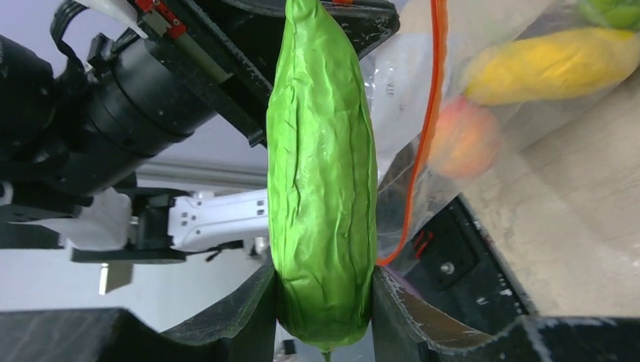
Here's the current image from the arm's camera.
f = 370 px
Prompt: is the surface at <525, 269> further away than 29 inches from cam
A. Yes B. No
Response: B

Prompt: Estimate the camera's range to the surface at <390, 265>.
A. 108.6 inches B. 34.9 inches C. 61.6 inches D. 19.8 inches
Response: D

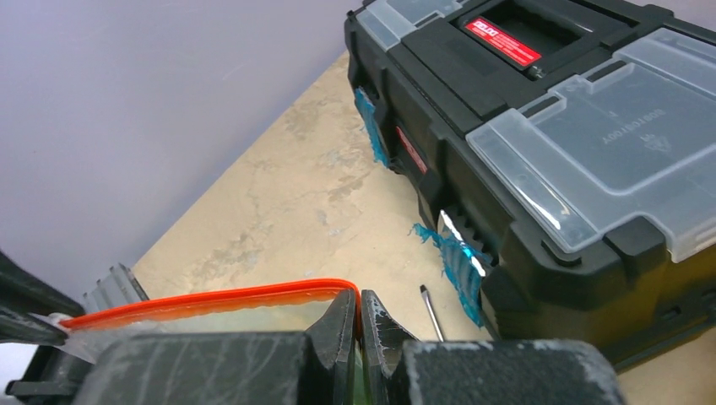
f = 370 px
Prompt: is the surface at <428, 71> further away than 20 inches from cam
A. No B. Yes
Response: A

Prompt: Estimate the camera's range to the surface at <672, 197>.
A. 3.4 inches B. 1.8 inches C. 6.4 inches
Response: C

